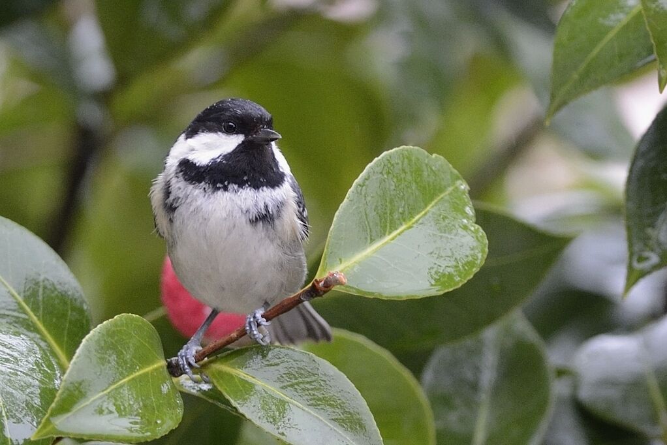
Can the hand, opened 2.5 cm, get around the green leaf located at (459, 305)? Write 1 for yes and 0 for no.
0
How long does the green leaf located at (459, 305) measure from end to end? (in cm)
8.9
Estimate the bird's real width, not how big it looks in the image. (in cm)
5.1
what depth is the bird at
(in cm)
43.2
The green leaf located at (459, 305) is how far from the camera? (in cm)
45.3
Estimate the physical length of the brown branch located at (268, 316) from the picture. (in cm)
5.6
